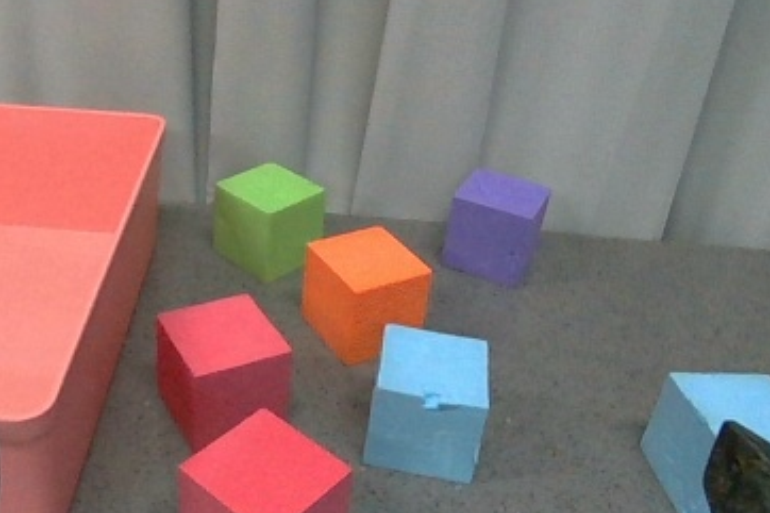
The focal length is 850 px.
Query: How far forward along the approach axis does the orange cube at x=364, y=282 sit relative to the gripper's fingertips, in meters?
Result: The along-axis distance from the fingertips to the orange cube at x=364, y=282 works out to 0.386 meters.
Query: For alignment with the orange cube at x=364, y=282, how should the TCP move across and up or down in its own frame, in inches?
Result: In the gripper frame, pointing the fingers straight at the orange cube at x=364, y=282 calls for a shift of 2.0 inches right and 7.6 inches down.
